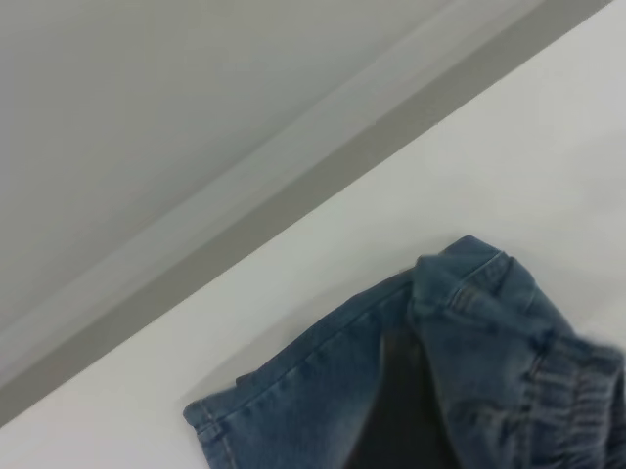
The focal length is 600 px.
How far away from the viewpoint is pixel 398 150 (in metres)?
0.51

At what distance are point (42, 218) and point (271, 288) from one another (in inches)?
7.06

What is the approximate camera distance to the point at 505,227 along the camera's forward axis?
19.07 inches

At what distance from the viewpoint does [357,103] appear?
0.50 m

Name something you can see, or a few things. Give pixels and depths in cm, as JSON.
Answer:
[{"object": "pants", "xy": [323, 392], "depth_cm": 45.9}]

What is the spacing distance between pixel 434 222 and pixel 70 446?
0.34m

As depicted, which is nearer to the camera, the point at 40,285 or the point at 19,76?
the point at 19,76

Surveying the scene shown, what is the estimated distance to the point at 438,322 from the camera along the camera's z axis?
45.4cm

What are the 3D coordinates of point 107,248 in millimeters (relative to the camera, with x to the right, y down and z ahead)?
(-163, 6, 462)

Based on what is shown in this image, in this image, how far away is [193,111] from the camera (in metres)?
0.39

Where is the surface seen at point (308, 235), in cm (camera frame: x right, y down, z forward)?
(-0.9, -0.4, 49.7)

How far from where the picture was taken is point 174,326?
0.49m

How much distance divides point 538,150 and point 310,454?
0.30 metres

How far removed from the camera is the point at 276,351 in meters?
0.47

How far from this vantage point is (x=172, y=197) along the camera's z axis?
0.46 m

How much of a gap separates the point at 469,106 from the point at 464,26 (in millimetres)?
67
